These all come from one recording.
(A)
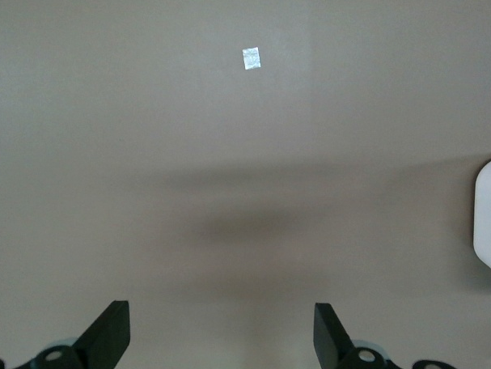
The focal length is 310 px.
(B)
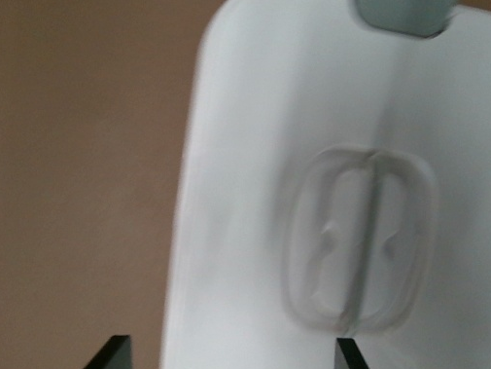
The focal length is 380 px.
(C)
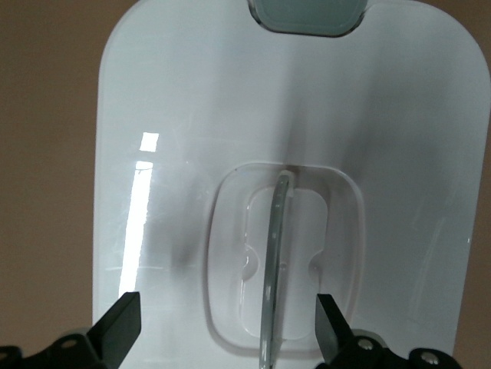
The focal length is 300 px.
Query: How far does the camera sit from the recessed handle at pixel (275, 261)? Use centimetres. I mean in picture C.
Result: About 20 centimetres from the camera.
